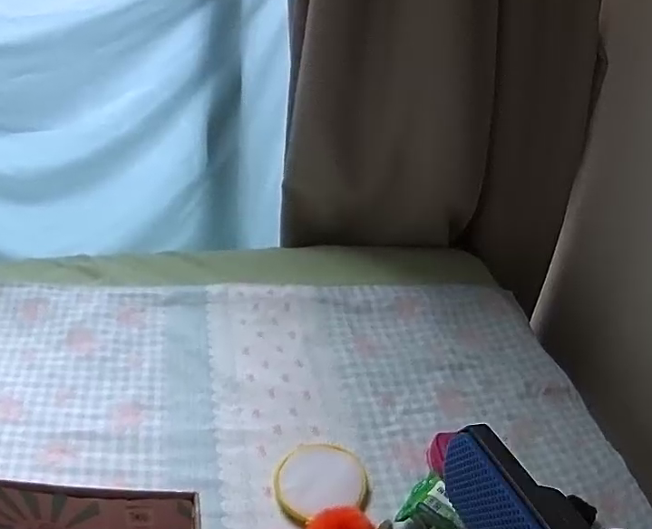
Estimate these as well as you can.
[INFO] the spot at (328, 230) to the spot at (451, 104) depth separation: 6.4 inches
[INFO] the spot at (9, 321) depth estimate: 31.1 inches
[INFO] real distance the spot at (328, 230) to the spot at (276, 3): 18.2 inches
